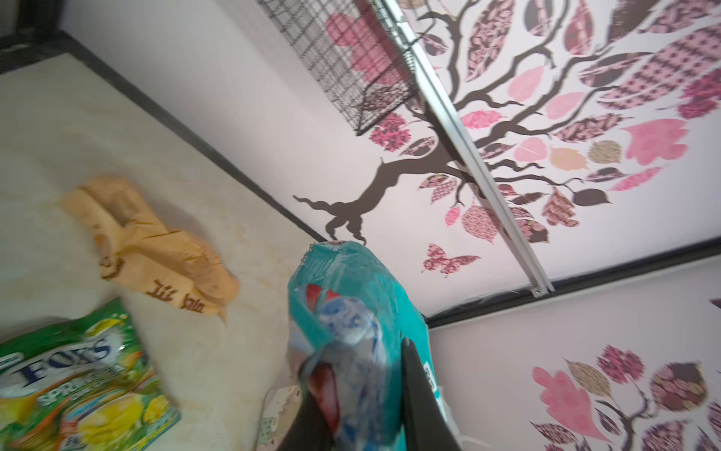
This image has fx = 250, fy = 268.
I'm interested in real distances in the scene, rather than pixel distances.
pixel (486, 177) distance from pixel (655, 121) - 11.9 inches
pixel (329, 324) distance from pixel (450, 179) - 22.4 inches
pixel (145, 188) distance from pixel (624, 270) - 45.4 inches
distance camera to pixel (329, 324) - 2.6 inches
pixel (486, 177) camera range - 20.4 inches
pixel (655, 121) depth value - 18.0 inches
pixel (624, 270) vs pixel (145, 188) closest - Pixel (145, 188)
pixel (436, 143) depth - 20.7 inches
